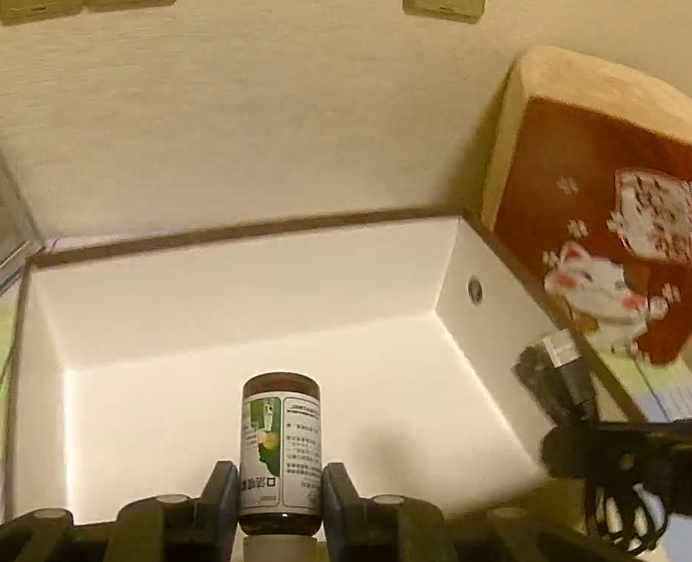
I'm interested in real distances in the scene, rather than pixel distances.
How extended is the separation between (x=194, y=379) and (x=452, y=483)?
0.213m

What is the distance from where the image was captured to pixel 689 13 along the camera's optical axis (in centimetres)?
54.1

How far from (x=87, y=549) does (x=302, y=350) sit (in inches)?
14.94

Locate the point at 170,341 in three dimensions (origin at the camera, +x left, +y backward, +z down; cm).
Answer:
(14.0, -42.8, 4.7)

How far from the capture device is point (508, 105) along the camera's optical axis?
1.641 ft

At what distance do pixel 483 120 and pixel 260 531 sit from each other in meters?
0.550

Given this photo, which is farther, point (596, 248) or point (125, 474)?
point (596, 248)

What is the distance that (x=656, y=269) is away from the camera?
449mm

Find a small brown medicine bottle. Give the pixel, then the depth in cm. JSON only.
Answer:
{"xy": [280, 456], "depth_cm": 13.6}

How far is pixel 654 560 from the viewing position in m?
0.335

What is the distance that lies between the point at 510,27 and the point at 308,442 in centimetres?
53.0

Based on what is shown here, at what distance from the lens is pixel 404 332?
0.492 metres

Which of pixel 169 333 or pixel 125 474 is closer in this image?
pixel 125 474

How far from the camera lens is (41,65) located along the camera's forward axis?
444 millimetres

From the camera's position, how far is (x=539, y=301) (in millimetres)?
378

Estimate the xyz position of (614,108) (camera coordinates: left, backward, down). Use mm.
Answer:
(-218, -399, -142)

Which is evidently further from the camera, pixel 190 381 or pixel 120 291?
pixel 190 381

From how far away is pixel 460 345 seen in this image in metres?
0.483

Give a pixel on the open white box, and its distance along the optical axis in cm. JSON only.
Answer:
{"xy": [237, 306], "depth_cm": 43.1}
